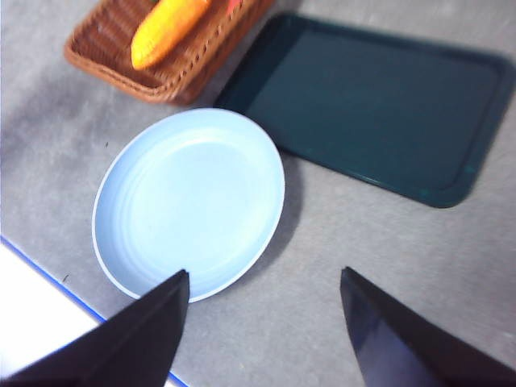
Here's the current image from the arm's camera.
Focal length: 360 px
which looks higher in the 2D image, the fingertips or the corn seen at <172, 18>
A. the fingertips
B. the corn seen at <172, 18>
B.
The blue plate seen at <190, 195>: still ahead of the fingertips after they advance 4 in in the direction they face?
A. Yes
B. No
A.
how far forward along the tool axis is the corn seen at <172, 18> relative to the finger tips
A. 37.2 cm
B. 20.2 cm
A.
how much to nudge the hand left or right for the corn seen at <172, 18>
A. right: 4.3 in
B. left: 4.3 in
B.
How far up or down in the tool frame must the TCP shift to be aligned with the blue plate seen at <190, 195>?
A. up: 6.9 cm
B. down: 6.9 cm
B.
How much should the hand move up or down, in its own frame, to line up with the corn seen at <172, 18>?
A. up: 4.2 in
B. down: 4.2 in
A.
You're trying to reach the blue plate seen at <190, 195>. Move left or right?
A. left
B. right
A.
